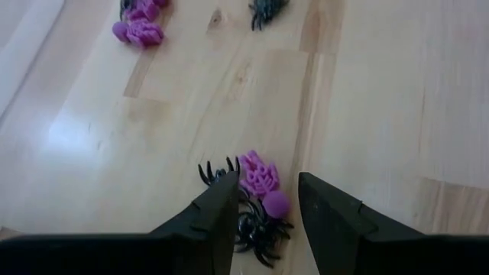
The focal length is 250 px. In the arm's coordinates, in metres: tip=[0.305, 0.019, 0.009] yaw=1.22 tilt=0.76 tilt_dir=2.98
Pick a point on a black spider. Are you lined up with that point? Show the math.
Black spider: pixel (262, 11)
Spot straight below the gripper: (271, 187)
Gap right in the image ≈ -0.001 m
Gap up in the image ≈ 0.114 m
Image right, in the arm's axes = (cos(yaw), sin(yaw)) = (cos(1.22), sin(1.22)) = (0.344, 0.939)
Image up, in the arm's axes = (-sin(yaw), cos(yaw)) = (-0.939, 0.344)
Move = gap right · image right + gap up · image up = -0.001 · (0.344, 0.939) + 0.114 · (-0.939, 0.344) = (-0.107, 0.038) m
New position = tip + move = (0.305, 0.019) + (-0.107, 0.038) = (0.198, 0.057) m
Length of the move = √((-0.107)² + 0.038²) = 0.114 m
Lined up (within 0.02 m)? 0.114 ≥ 0.02, so no
